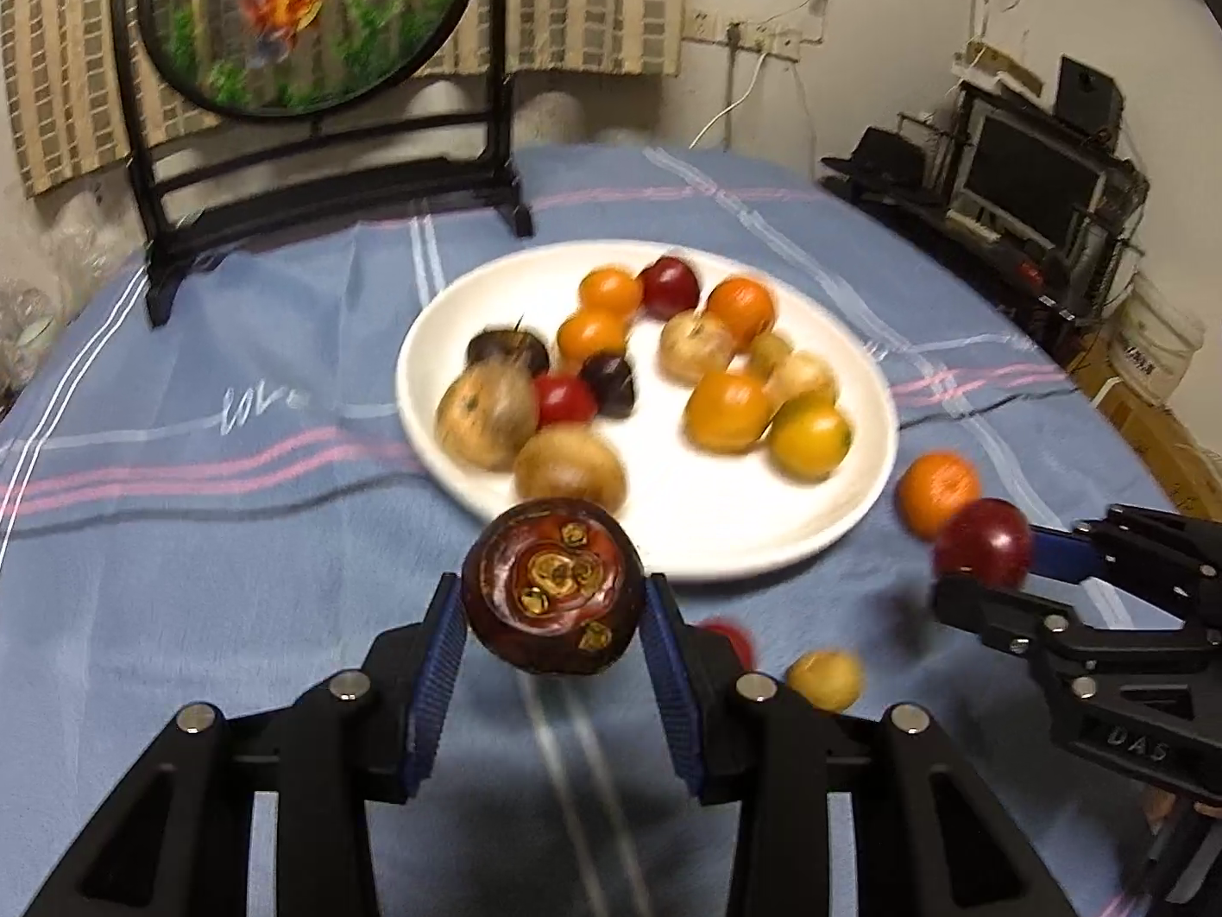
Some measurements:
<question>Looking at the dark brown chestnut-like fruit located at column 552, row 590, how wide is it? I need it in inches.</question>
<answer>1.5</answer>
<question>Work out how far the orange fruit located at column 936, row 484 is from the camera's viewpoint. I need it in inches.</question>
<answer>8.0</answer>
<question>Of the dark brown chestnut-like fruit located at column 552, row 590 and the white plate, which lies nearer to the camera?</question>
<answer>dark brown chestnut-like fruit</answer>
